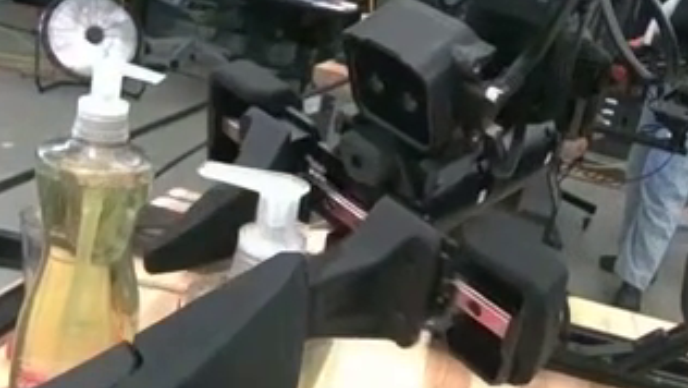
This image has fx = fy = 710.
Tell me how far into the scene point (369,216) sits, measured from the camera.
about 26cm

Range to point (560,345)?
about 65cm

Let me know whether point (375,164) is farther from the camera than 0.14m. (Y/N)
Y

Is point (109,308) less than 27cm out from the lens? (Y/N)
N

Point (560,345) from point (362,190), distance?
about 44cm

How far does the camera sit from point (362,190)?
about 29cm

